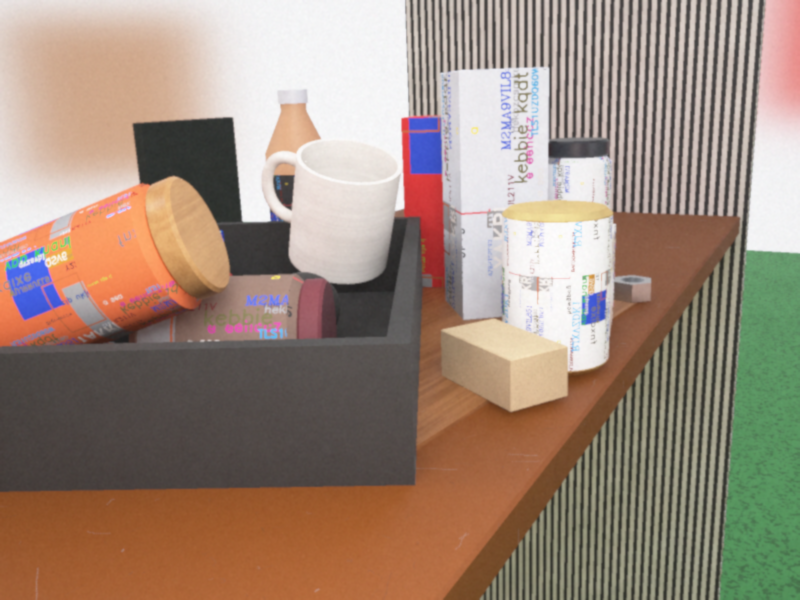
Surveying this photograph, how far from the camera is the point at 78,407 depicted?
38.6 cm

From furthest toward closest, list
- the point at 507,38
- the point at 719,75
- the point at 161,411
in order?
the point at 507,38
the point at 719,75
the point at 161,411

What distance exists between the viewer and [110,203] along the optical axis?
0.41 m

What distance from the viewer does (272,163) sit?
632 millimetres

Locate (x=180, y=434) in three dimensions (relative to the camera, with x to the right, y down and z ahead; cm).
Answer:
(-11.0, 6.7, 38.8)

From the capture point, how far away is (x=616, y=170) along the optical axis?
120.4cm

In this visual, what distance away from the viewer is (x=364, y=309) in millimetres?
705

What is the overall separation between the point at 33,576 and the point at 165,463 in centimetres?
8.2

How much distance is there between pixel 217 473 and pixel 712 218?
0.94 m

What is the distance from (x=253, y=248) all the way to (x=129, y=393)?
38.9 centimetres

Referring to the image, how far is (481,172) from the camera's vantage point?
2.065 ft

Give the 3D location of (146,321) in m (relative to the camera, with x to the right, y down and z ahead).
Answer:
(-0.138, 0.012, 0.422)

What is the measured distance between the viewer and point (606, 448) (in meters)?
1.32

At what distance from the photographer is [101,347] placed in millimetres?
384

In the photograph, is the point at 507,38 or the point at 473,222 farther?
the point at 507,38

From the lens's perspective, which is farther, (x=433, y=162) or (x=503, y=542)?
(x=433, y=162)

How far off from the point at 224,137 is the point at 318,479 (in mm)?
3688
